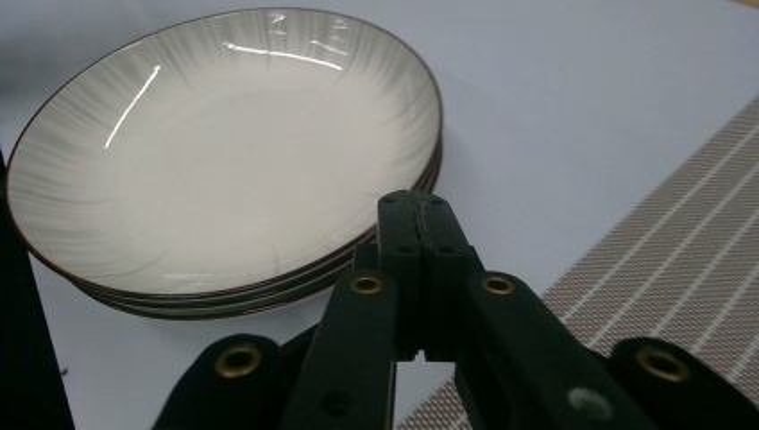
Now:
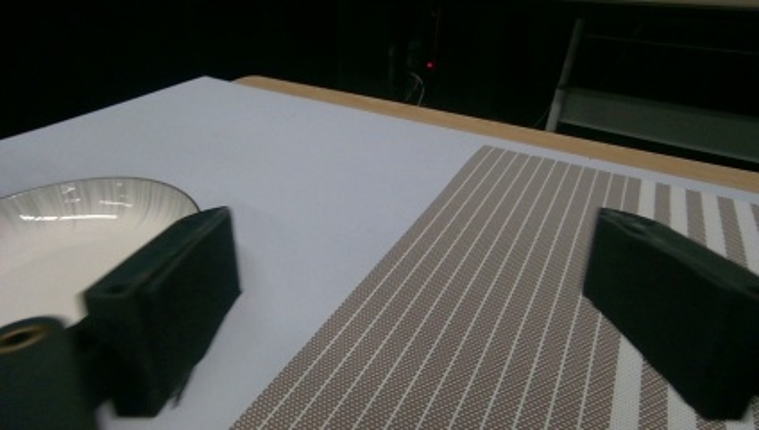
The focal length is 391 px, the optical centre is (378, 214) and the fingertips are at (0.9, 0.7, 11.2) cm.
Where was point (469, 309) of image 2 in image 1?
out of view
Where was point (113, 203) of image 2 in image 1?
[325, 46]
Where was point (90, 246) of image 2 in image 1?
[290, 95]
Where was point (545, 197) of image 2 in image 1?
out of view
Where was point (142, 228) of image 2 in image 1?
[348, 84]
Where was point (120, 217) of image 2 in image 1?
[334, 67]
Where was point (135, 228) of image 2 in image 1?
[343, 83]
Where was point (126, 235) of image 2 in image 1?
[330, 90]
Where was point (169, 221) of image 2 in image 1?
[378, 82]
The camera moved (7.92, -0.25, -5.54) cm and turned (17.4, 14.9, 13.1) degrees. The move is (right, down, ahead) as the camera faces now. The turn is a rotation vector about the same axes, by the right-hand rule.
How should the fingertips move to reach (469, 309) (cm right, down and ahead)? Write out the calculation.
Match in image 1: out of view, so can't triangulate
Depth ≈ 23.5 cm
Right of the camera = (x - centre x) * depth / focal length = (469 - 378) * 23.5 / 391 = 5.5 cm
Down from the camera = (y - centre y) * depth / focal length = (309 - 214) * 23.5 / 391 = 5.7 cm
Offset = (right, down, depth) - fingertips = (5.5, 5.7, 23.5) - (0.9, 0.7, 11.2) = (4.6, 5.0, 12.3) cm
Between the fingers? no
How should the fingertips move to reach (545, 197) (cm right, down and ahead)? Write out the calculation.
Match in image 1: out of view, so can't triangulate
Depth ≈ 33.2 cm
Right of the camera = (x - centre x) * depth / focal length = (545 - 378) * 33.2 / 391 = 14.2 cm
Down from the camera = (y - centre y) * depth / focal length = (197 - 214) * 33.2 / 391 = -1.4 cm
Offset = (right, down, depth) - fingertips = (14.2, -1.4, 33.2) - (0.9, 0.7, 11.2) = (13.3, -2.1, 22.0) cm
Between the fingers? no
